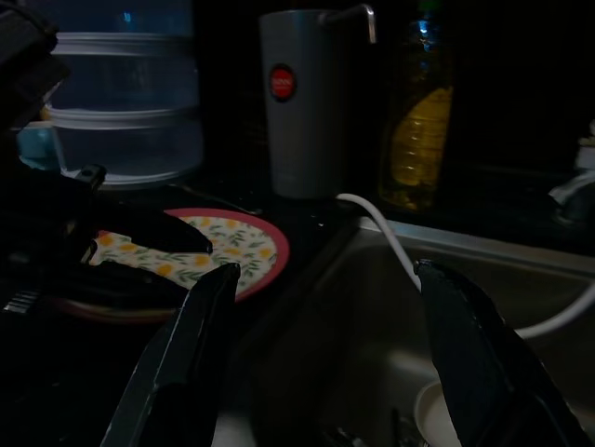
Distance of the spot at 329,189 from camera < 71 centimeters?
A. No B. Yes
B.
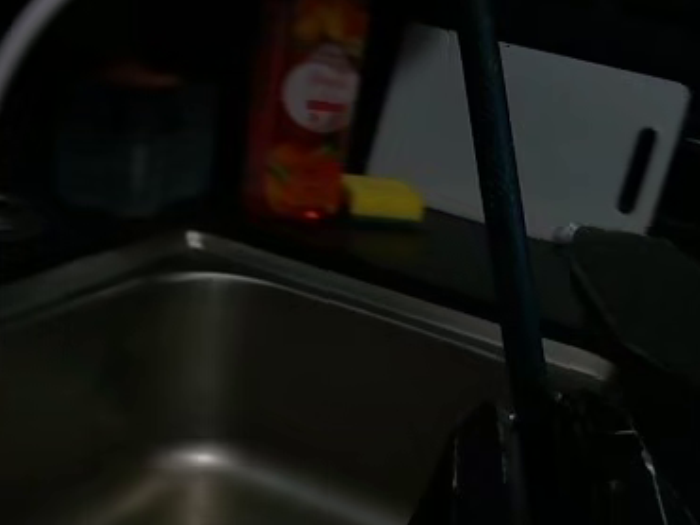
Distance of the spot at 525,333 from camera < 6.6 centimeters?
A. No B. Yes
A.
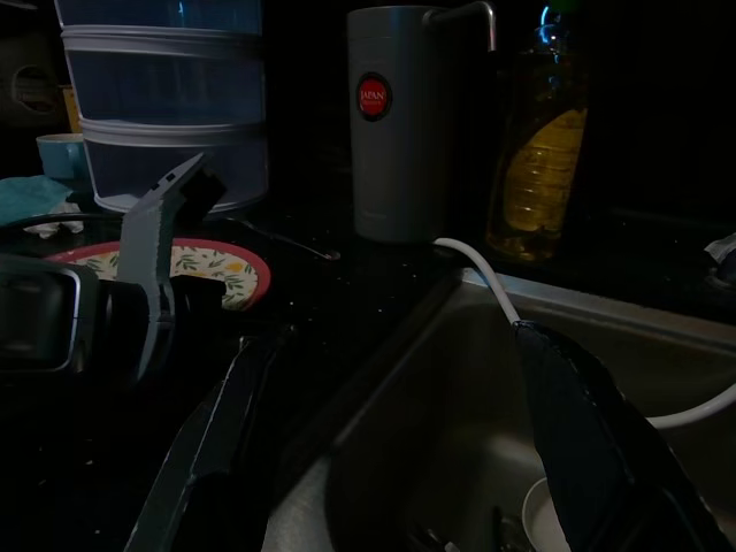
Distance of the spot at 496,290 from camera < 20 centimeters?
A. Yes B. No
B.
